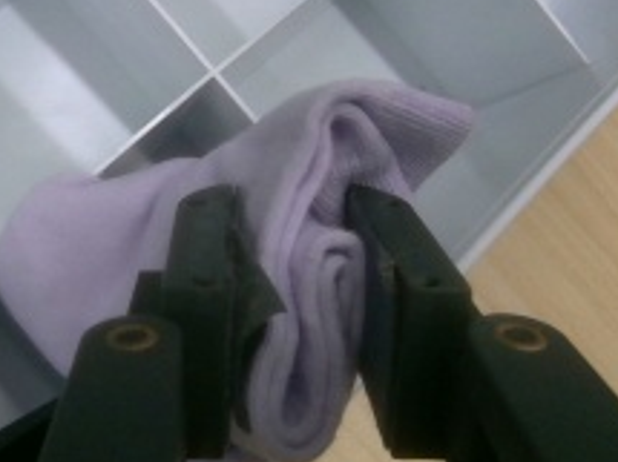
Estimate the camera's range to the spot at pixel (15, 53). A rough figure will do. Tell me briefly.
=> Looks like 169 mm.
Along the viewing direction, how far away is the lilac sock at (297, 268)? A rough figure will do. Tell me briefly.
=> Around 89 mm.
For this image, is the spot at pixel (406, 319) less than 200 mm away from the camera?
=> yes
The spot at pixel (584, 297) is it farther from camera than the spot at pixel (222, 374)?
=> yes
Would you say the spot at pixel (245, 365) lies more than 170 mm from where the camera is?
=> no
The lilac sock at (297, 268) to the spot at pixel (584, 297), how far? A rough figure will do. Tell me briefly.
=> Somewhere around 173 mm.
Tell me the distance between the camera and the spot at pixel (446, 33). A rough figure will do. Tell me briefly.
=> It's roughly 192 mm from the lens.
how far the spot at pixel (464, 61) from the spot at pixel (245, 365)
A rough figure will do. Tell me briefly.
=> Approximately 144 mm.
